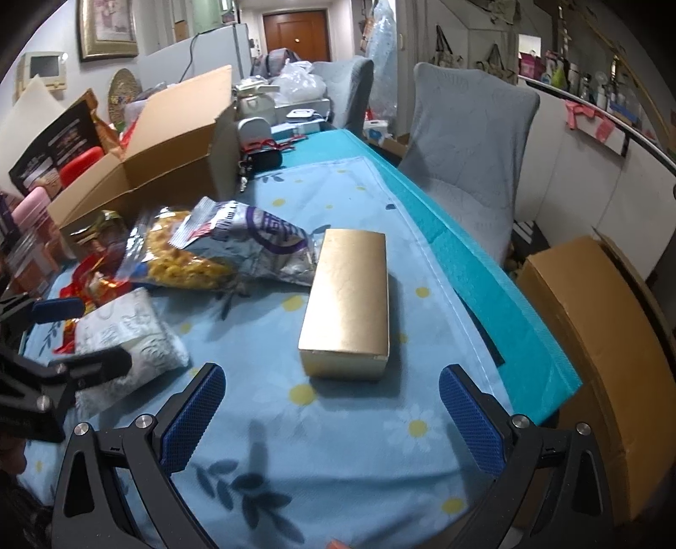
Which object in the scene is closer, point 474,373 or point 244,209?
point 474,373

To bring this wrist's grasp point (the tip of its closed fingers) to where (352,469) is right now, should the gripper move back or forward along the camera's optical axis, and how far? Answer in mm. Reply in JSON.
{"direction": "back", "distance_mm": 20}

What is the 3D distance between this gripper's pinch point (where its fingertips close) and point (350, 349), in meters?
0.013

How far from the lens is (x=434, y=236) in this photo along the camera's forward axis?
0.239m

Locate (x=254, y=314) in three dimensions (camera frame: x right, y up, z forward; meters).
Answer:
(-0.058, -0.020, 0.188)

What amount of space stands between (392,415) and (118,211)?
0.311m

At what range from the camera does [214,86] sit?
1.261ft

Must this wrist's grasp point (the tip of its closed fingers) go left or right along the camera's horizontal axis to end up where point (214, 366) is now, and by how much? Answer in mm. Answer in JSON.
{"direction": "left", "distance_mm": 52}

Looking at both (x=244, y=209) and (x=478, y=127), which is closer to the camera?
(x=244, y=209)

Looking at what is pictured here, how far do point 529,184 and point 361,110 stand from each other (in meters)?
1.235

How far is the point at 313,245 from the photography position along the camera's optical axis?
0.668 ft

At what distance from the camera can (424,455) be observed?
0.109 metres

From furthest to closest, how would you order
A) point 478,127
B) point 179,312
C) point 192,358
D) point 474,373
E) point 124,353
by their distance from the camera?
point 478,127 > point 179,312 > point 192,358 > point 474,373 > point 124,353

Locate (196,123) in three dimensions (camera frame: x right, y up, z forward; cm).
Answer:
(-24.4, 29.5, 35.2)

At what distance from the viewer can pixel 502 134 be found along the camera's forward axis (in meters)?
0.586

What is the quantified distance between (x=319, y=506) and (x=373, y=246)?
6.38 inches

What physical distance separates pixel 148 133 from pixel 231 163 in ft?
0.854

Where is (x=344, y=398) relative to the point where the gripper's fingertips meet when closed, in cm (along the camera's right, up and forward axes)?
(0.6, -2.5, 0.9)

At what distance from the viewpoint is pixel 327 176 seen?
0.331 m

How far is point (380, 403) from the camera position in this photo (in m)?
0.133

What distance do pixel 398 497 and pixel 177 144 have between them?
1.790 ft

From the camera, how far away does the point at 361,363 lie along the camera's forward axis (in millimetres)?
124

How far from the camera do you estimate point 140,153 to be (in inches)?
13.29

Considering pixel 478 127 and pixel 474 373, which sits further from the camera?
pixel 478 127

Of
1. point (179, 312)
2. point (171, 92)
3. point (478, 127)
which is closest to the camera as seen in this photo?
point (179, 312)

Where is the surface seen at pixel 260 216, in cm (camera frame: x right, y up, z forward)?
(-5.3, 5.4, 18.3)
